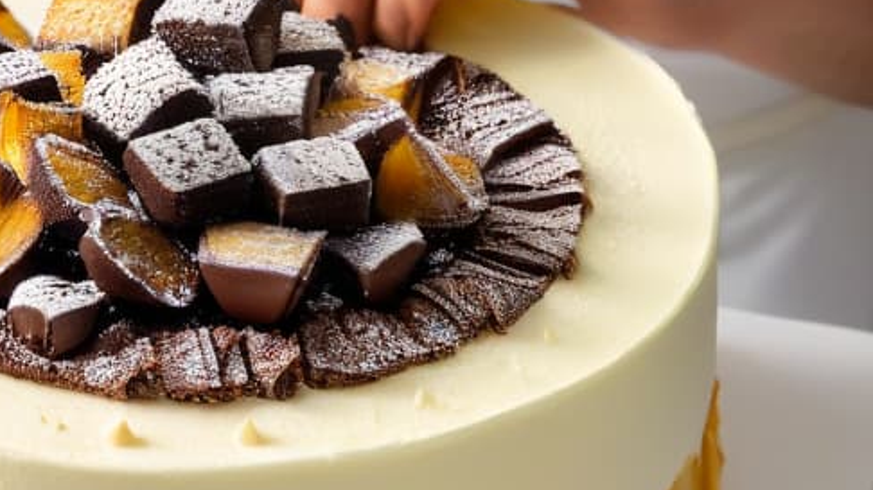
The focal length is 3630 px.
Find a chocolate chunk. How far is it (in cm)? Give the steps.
Pixel: (221, 22)
Edge pixels: (155, 24), (279, 22)
Span in the image = √((279 − 155)² + (24 − 22)²) = 124 px
True span ≈ 3.3 cm
Distance from the camera = focal length × true span ÷ span in the image = 3630 × 3.3 ÷ 124 = 96.6 cm
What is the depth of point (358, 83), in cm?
98.3
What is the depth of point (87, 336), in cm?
88.5
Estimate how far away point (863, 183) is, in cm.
126.1
